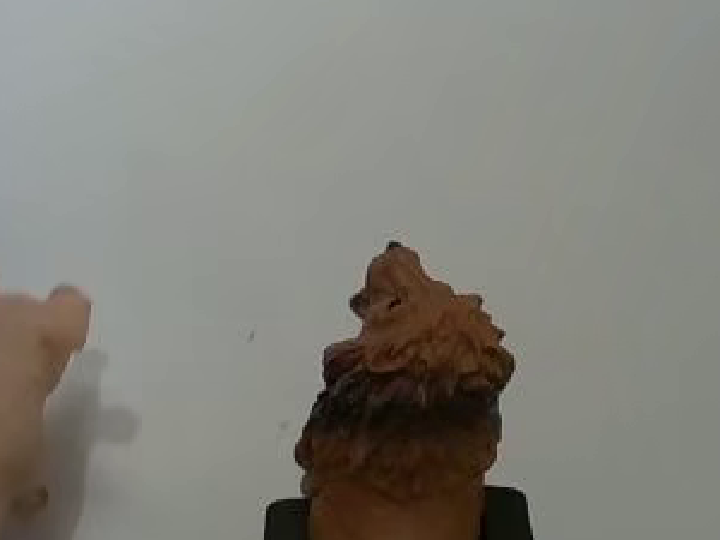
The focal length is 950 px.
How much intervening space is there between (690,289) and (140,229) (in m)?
0.157

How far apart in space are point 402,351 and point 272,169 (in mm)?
126

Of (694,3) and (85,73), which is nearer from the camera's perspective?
(85,73)

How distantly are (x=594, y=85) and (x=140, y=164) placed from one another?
0.153 meters

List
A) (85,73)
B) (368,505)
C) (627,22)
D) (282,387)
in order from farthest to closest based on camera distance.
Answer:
(627,22), (85,73), (282,387), (368,505)

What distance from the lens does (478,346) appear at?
0.527ft

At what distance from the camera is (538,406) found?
24.2 centimetres

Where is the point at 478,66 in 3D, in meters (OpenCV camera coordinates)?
(0.039, -0.068, 0.314)

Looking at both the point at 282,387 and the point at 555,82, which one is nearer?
the point at 282,387

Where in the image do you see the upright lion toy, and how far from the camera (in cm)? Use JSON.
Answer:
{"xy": [411, 370], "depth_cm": 15.8}

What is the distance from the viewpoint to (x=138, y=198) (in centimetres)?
25.9

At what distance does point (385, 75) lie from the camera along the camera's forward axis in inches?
11.96

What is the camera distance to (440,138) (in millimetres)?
292

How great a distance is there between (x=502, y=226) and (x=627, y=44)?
104mm

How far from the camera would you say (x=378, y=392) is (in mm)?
159

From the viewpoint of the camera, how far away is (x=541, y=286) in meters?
0.264

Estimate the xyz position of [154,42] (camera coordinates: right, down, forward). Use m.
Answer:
(-0.064, -0.071, 0.295)

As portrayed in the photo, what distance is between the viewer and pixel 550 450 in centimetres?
23.5
